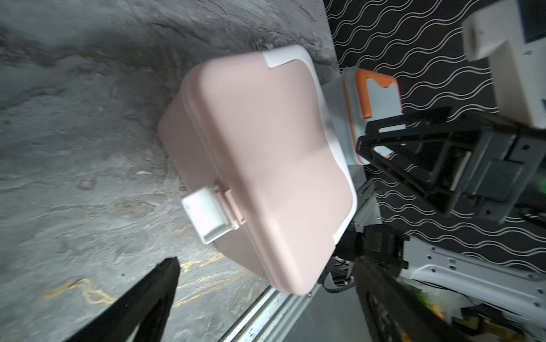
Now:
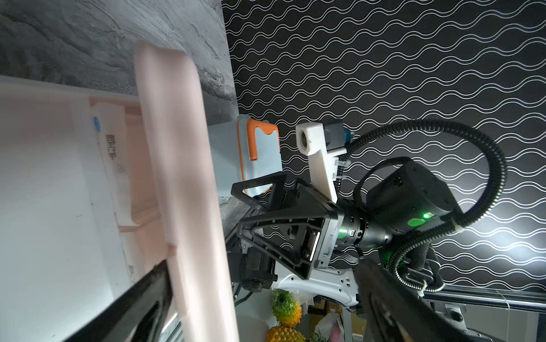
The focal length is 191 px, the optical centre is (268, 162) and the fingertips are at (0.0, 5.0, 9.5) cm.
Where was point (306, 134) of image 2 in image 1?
[473, 21]
